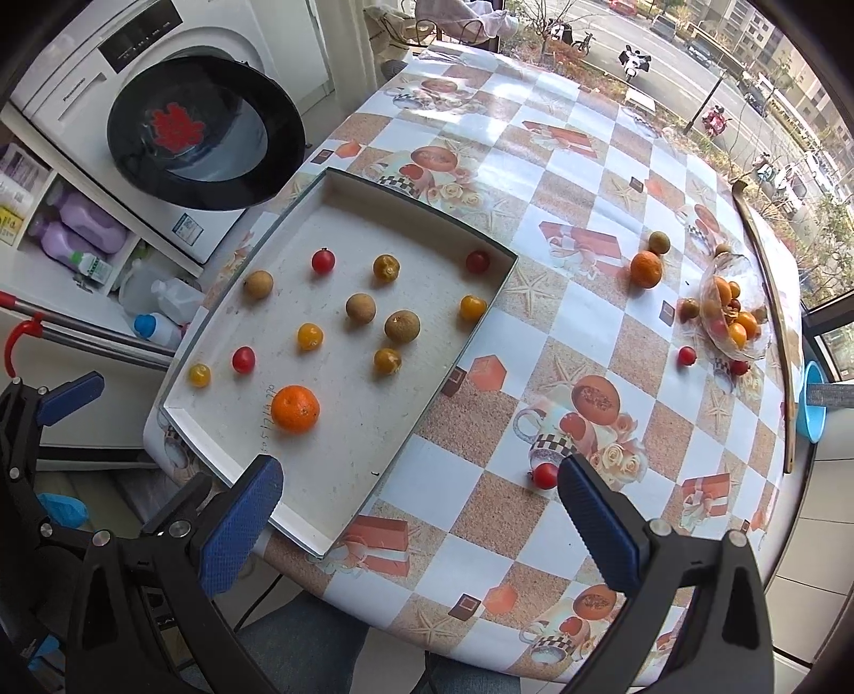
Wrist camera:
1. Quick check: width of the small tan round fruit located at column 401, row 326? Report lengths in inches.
~1.1 in
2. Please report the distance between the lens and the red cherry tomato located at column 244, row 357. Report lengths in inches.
~10.1 in
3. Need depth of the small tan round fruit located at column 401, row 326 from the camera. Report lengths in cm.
~24.9 cm
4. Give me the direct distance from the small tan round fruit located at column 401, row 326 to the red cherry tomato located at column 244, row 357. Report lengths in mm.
~140 mm
